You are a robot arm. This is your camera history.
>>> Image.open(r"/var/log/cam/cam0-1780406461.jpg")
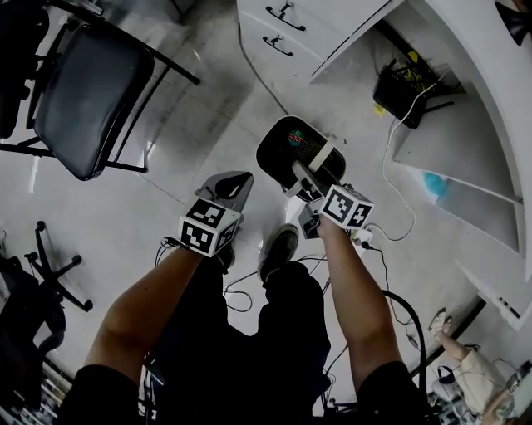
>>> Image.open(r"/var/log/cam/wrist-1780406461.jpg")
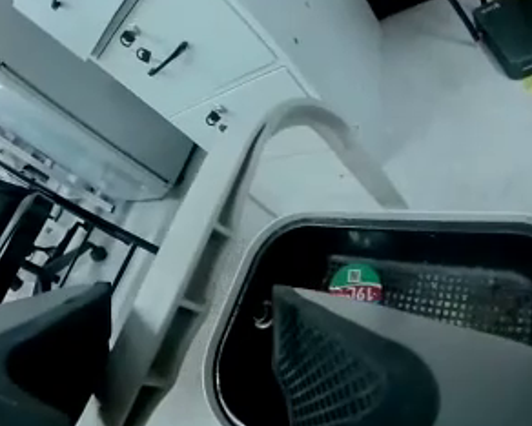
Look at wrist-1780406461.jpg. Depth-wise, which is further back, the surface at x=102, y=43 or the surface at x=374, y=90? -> The surface at x=374, y=90.
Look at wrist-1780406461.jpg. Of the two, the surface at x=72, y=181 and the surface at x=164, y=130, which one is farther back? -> The surface at x=72, y=181.
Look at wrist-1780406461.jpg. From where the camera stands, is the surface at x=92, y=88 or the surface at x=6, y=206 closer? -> The surface at x=92, y=88.
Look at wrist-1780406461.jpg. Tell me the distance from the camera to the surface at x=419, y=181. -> Roughly 452 millimeters.
